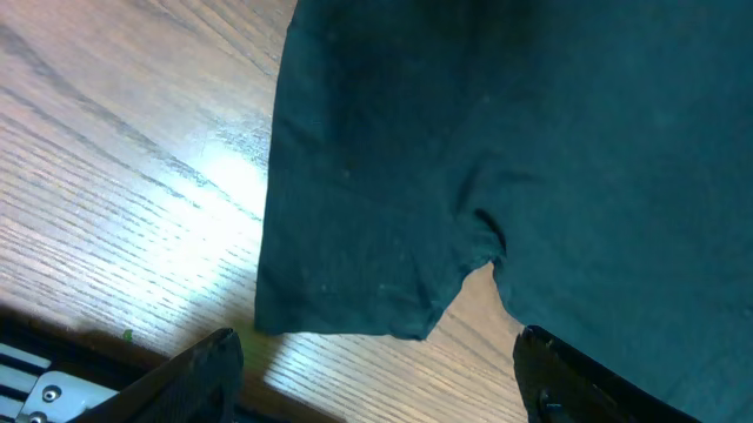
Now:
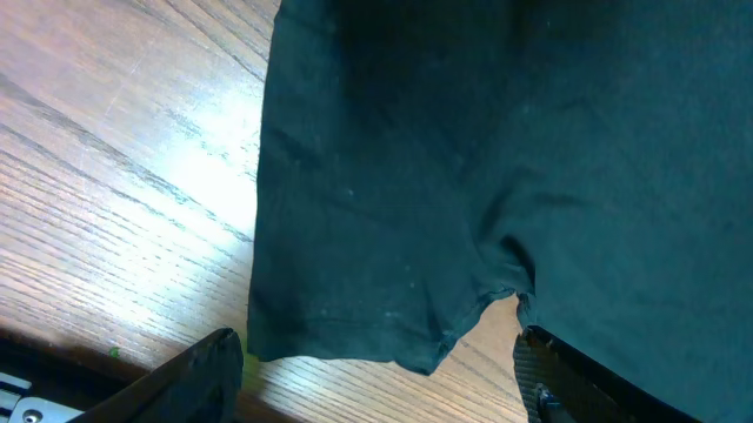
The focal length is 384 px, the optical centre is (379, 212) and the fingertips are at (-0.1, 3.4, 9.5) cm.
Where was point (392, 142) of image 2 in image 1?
[380, 130]
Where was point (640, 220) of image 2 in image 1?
[587, 194]
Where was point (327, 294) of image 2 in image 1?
[326, 270]
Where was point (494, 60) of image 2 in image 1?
[458, 61]
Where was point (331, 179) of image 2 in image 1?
[330, 162]
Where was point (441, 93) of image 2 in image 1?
[418, 88]
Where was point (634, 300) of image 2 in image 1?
[592, 268]
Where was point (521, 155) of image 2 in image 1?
[485, 139]
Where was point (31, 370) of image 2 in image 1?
[49, 349]
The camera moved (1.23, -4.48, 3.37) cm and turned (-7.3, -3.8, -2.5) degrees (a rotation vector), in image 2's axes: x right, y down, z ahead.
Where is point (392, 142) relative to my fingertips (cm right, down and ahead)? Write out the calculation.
Match in image 1: (380, 130)
Lens distortion: small
With the camera's turn undone = (380, 130) rotated by (7.3, 3.8, 2.5) degrees = (411, 78)
Disparity in y = 78 - 142 = -64 px
Pixels from centre = 78 - 212 = -134 px
Depth = (focal length * move down - pixels from centre * move ahead) / disparity = (384 * (-4.48) - (-134) * 3.37) / (-64) = (-1720.32 - (-451.58)) / (-64) = -1268.74 / (-64) = 19.8 cm
Right of the camera = (x - centre x) * depth / focal length = (392 - 379) * 19.8 / 384 = 0.7 cm
Down from the camera = (y - centre y) * depth / focal length = (142 - 212) * 19.8 / 384 = -3.6 cm
From the fingertips = (right, down, depth) - fingertips = (0.7, -3.6, 19.8) - (-0.1, 3.4, 9.5) = (0.8, -7.0, 10.3) cm
If I closed now, would that point be between the fingertips? no
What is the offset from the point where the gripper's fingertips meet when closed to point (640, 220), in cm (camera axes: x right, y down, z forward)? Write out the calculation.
Match in image 1: (587, 194)
Lens distortion: small
With the camera's turn undone = (587, 194) rotated by (7.3, 3.8, 2.5) degrees = (626, 153)
Disparity in y = 153 - 220 = -67 px
Pixels from centre = 153 - 212 = -59 px
Depth = (focal length * move down - pixels from centre * move ahead) / disparity = (384 * (-4.48) - (-59) * 3.37) / (-67) = (-1720.32 - (-198.83)) / (-67) = -1521.49 / (-67) = 22.7 cm
Right of the camera ~ 15.7 cm
Down from the camera ~ 0.5 cm
From the fingertips = (right, down, depth) - fingertips = (15.7, 0.5, 22.7) - (-0.1, 3.4, 9.5) = (15.8, -2.9, 13.2) cm
If I closed now, would that point be between the fingertips? no
